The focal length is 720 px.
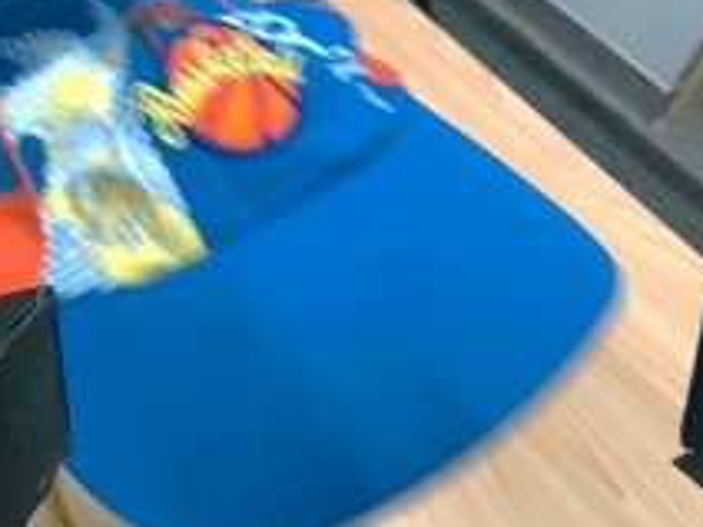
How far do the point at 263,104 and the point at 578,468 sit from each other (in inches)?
12.83

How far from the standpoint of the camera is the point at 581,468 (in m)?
0.41

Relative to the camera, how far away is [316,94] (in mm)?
182

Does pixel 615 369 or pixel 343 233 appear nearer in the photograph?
pixel 343 233

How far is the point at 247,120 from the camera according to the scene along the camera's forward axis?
16.5cm

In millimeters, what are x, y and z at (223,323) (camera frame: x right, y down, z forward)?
(-29, 13, 160)

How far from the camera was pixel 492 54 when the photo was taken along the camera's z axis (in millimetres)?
1620

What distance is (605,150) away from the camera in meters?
1.49

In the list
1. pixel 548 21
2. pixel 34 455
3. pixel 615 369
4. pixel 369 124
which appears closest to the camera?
pixel 34 455

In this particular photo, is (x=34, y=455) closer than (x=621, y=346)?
Yes

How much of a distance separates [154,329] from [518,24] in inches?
65.41

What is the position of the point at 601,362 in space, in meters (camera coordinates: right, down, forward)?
(0.156, 0.062, 0.459)

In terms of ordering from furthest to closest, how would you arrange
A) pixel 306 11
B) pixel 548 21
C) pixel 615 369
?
pixel 548 21
pixel 615 369
pixel 306 11

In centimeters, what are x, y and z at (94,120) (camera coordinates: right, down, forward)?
(-6.3, -3.5, 17.2)

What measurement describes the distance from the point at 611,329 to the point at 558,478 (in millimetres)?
116

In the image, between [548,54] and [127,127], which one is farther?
[548,54]

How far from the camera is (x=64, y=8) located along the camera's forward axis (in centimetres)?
18.8

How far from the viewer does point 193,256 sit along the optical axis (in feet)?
0.54

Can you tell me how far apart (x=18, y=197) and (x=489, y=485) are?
303 millimetres

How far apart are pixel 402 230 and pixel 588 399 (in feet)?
1.02

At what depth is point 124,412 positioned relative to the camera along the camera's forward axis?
0.516ft

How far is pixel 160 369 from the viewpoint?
0.16 m

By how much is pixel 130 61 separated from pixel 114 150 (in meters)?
0.02
